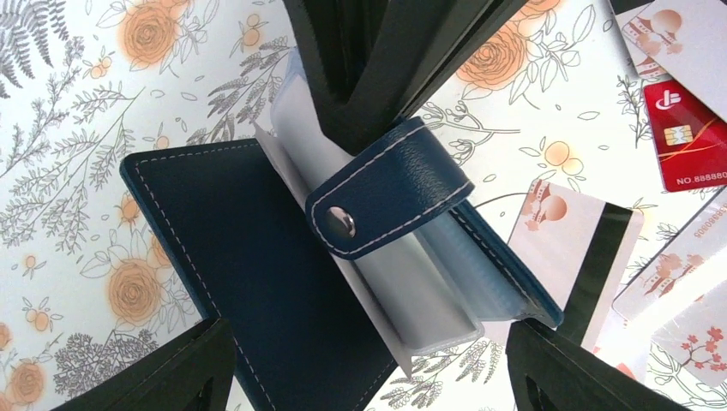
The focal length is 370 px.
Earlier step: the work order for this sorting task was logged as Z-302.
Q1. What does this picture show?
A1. A black gripper is at an open navy card holder with clear sleeves, on a floral-patterned surface with several cards lying to the right.

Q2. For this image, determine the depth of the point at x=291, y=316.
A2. It's 11.2 centimetres away.

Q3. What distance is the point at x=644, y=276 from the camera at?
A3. Roughly 17.5 centimetres.

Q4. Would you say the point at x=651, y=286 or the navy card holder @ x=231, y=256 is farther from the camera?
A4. The point at x=651, y=286 is farther.

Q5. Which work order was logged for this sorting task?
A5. The work order was logged as Z-302.

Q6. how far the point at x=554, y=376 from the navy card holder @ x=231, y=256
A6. Approximately 8.5 centimetres.

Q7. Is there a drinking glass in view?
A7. No, there isn't.

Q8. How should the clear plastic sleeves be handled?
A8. Gently, without creasing or tearing them.

